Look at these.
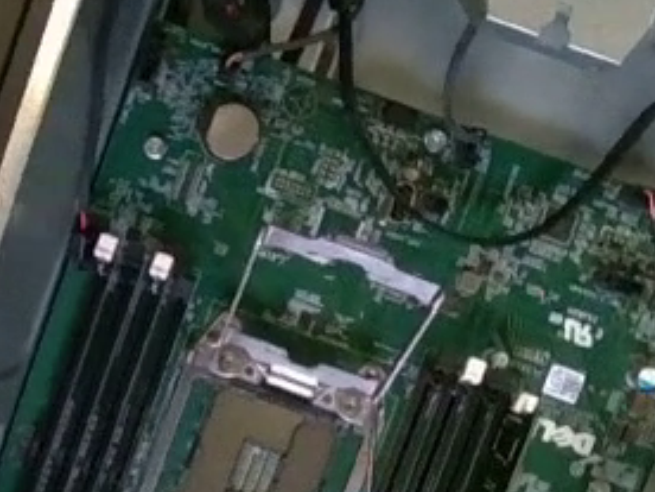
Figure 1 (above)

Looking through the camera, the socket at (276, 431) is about 338 millimeters away.
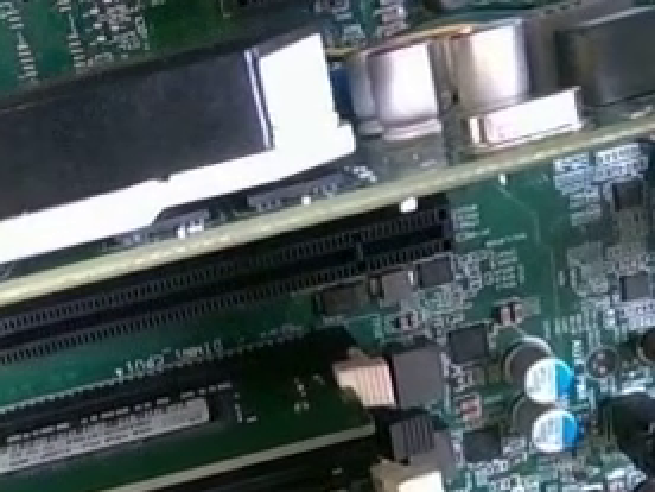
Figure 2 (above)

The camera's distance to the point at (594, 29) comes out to 88 millimeters.
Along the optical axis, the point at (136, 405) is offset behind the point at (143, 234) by 67 millimeters.
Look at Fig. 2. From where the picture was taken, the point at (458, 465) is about 168 millimeters away.
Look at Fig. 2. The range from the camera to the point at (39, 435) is 138 millimeters.
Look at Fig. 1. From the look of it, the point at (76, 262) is 328 millimeters from the camera.
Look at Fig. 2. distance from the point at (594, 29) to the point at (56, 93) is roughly 47 millimeters
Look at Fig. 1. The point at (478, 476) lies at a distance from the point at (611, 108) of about 147 millimeters.
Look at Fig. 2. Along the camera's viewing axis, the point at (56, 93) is 72 millimeters out.
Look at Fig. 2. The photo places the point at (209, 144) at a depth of 75 millimeters.
